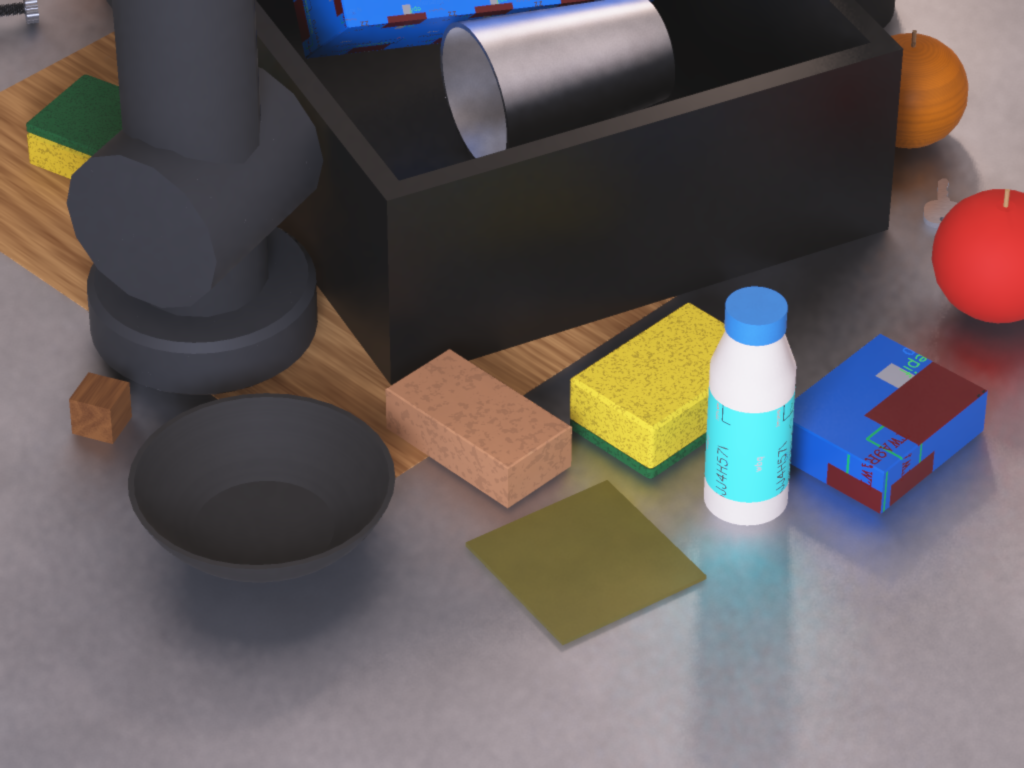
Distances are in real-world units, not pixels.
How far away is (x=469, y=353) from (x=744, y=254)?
0.539 feet

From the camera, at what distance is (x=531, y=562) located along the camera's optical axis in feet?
6.350

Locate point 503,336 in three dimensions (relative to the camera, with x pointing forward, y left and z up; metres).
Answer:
(2.059, 0.004, 0.025)

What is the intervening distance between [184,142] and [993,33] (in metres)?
0.561

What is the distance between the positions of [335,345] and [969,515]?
34.8 cm

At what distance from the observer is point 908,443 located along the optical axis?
1.966 metres

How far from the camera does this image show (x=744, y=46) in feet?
7.271

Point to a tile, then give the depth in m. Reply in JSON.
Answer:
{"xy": [585, 562], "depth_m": 1.936}

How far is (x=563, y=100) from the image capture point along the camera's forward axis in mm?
2140

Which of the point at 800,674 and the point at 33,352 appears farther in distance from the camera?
the point at 33,352

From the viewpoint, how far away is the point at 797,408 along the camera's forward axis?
6.518 ft

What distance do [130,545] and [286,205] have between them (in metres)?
0.199

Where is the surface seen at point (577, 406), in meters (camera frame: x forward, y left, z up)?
(2.002, -0.033, -0.011)

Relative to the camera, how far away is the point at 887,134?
6.896 feet

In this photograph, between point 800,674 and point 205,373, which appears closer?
point 800,674

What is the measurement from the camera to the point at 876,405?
1989mm

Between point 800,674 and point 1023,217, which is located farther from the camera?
point 1023,217

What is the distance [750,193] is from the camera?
208.1 centimetres

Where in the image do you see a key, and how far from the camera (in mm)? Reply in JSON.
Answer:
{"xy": [938, 205], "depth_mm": 2159}
